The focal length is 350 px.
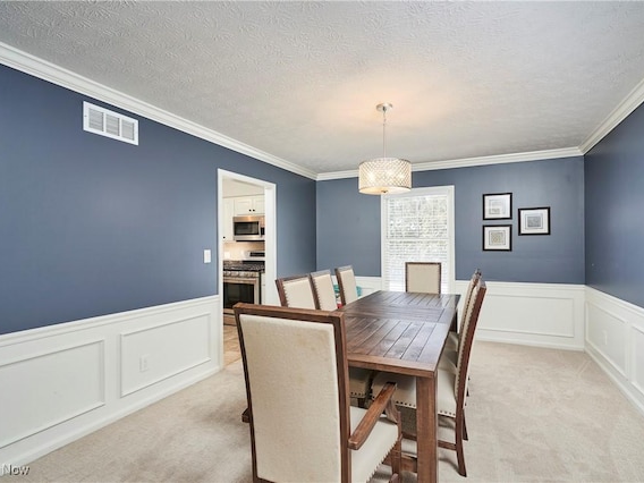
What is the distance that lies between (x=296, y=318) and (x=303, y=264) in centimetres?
417

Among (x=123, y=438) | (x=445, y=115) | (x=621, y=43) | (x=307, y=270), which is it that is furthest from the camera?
(x=307, y=270)

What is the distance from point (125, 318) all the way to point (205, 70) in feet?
6.34

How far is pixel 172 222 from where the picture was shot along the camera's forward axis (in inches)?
125

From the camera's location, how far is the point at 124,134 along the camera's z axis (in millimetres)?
2758

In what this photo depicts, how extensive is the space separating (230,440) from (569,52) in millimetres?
3240

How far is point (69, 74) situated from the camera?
2.34 metres

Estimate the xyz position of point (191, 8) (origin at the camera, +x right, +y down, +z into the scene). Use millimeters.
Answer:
(-635, -1132, 1689)

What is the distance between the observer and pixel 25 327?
2.16 meters

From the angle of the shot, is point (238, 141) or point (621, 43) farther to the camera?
point (238, 141)

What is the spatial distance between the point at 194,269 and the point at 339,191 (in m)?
2.93

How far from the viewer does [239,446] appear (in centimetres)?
223

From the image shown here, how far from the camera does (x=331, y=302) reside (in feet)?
10.8

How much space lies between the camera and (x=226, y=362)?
3857 mm

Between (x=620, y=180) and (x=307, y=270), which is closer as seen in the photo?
(x=620, y=180)

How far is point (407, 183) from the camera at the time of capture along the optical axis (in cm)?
282

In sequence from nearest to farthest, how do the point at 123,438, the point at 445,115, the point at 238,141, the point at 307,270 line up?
the point at 123,438
the point at 445,115
the point at 238,141
the point at 307,270

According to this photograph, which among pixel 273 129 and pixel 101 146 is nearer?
pixel 101 146

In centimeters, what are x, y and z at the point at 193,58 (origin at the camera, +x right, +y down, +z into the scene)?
(-79, -113, 215)

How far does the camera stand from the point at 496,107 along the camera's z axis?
2.88 m

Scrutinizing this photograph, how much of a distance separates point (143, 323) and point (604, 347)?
14.4 ft

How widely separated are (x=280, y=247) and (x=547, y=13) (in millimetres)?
3761

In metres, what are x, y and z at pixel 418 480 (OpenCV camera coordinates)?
(0.47, 1.16, 1.67)
